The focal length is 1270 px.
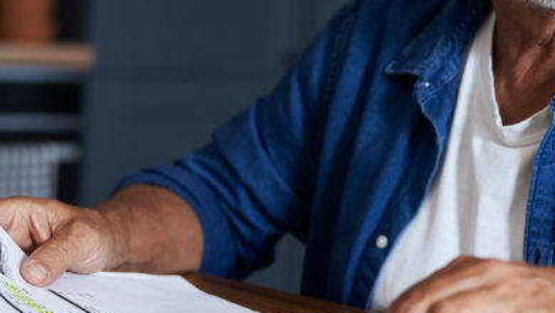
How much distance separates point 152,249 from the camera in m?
1.40

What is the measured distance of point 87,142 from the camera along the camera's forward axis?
3442 millimetres

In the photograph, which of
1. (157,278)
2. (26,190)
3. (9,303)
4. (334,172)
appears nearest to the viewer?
(9,303)

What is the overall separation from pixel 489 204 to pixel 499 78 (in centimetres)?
19

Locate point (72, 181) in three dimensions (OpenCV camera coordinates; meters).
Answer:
(-0.55, 0.07, 3.48)

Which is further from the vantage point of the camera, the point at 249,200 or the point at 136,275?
the point at 249,200

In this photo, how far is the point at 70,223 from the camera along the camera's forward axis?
128 cm

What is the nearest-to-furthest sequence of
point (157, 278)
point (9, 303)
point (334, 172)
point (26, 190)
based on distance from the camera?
point (9, 303)
point (157, 278)
point (334, 172)
point (26, 190)

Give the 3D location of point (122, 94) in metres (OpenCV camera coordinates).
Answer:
(-0.42, -0.17, 3.49)

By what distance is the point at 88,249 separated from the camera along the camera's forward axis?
4.12ft

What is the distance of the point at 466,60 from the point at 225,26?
222 centimetres

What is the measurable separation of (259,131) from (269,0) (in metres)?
2.14

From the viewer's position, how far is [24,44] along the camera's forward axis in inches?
134

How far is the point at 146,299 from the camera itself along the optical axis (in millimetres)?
1162

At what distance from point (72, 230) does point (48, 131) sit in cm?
221

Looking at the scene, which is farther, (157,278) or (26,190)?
(26,190)

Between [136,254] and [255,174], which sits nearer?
[136,254]

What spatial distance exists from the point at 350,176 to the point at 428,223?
0.13m

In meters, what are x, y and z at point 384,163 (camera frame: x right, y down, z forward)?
(0.12, 0.01, 1.45)

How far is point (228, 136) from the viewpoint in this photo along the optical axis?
64.4 inches

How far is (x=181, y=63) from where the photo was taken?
11.8ft

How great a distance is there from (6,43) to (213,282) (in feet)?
7.50

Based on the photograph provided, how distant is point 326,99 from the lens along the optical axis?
5.30 ft
